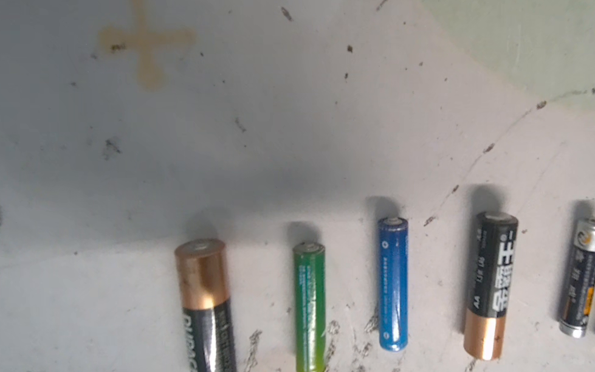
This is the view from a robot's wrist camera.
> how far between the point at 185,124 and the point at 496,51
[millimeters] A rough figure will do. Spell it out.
Ninety-eight millimetres
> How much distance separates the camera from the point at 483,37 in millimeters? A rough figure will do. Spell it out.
One hundred twenty millimetres
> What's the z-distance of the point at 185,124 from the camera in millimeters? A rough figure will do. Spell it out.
One hundred thirty-two millimetres
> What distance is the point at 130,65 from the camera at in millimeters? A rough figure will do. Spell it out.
One hundred twenty-nine millimetres
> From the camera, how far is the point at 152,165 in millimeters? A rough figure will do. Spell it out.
One hundred thirty-six millimetres
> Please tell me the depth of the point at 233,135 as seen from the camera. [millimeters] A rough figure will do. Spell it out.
One hundred thirty-two millimetres
